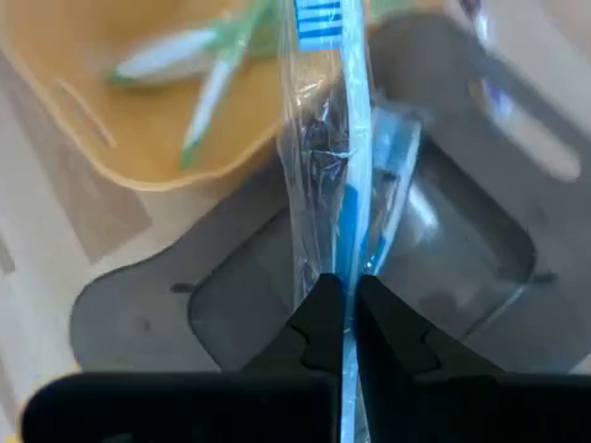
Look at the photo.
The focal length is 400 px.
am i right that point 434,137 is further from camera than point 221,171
yep
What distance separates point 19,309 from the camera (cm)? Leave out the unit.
25.1
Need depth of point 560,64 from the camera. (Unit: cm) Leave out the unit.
22.3
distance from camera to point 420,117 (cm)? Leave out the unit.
22.4
